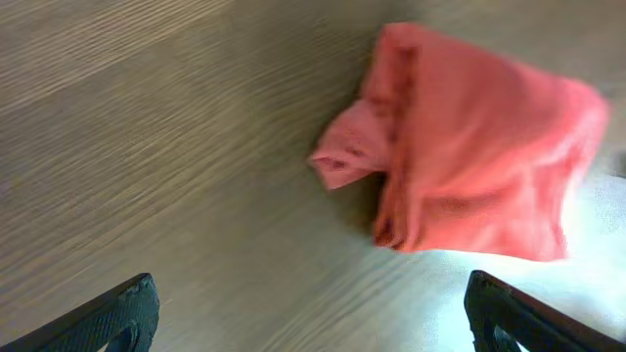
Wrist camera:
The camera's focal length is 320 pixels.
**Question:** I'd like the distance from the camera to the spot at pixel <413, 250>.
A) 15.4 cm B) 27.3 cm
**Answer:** B

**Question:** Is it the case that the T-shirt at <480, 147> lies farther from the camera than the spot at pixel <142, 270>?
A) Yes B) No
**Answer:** A

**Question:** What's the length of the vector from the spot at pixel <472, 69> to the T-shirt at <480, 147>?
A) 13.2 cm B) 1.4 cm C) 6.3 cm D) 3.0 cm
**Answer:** C

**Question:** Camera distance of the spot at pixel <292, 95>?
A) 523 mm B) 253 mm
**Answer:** B

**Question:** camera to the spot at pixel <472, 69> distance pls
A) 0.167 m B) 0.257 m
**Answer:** B

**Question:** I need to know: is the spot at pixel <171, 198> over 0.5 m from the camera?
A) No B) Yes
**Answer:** A

